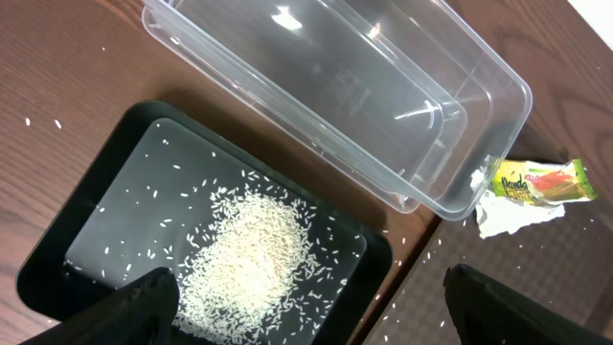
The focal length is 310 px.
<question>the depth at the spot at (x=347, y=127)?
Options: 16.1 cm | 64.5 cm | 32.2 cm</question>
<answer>32.2 cm</answer>
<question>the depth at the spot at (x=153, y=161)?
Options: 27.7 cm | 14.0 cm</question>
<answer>27.7 cm</answer>
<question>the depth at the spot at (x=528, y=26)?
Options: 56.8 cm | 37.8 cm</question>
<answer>37.8 cm</answer>
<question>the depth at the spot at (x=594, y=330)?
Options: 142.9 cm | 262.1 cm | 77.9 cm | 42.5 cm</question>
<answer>42.5 cm</answer>
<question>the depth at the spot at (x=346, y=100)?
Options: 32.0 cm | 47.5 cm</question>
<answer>32.0 cm</answer>
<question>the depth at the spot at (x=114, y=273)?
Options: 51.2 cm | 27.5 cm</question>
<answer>27.5 cm</answer>
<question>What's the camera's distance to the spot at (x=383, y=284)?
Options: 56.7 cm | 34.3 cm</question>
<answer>34.3 cm</answer>
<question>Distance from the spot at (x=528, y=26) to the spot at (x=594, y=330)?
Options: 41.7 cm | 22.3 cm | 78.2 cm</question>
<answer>41.7 cm</answer>
